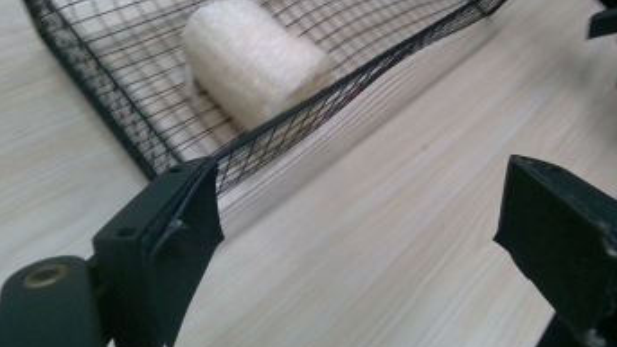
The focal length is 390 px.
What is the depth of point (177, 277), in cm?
7.3
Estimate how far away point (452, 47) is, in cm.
36.8
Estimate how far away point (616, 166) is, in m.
0.379
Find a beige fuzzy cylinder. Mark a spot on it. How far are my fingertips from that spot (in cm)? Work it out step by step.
Where the fingertips would meet: at (355, 180), depth ≈ 11.4 cm
Beige fuzzy cylinder: at (259, 69), depth ≈ 20.9 cm
Ahead = object depth − fingertip depth = 20.9 − 11.4 = 9.5 cm
Right of the fingertips ≈ -4.3 cm
Down from the fingertips ≈ -5.3 cm
Straight-line distance = √(ahead² + right² + down²) = √(9.5² + (-4.3)² + (-5.3)²) = 11.7 cm
